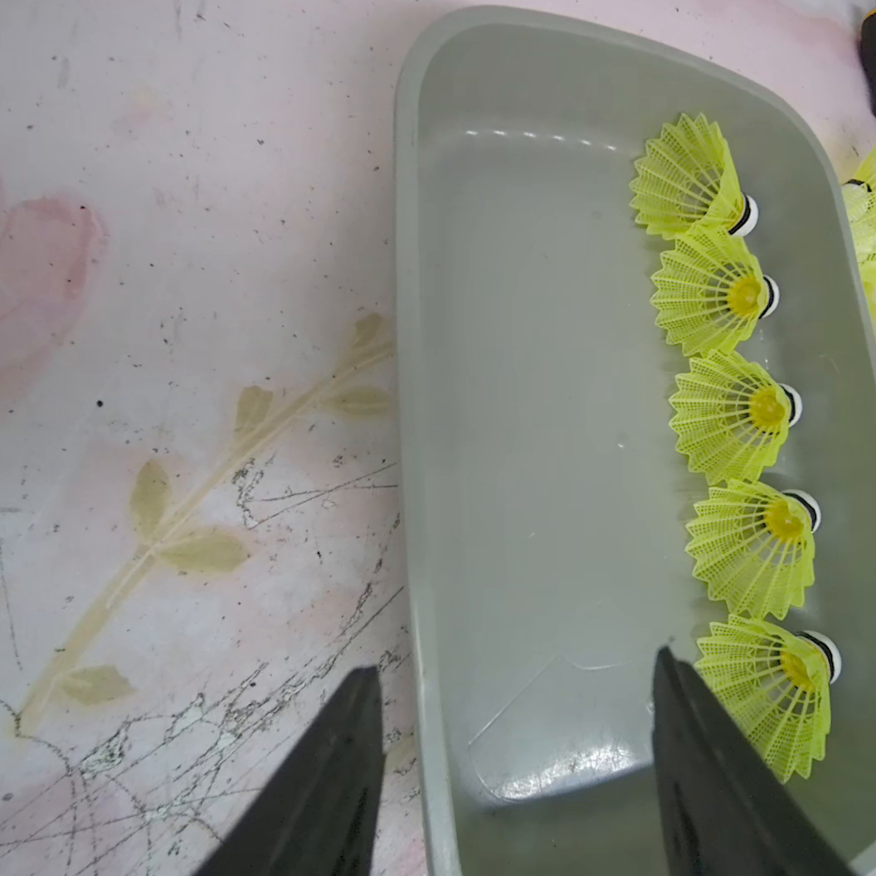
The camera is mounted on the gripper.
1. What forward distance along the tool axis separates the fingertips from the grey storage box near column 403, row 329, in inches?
4.6 in along the approach axis.
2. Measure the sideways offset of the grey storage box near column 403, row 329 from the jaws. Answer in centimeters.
Should be 4.0 cm to the left.
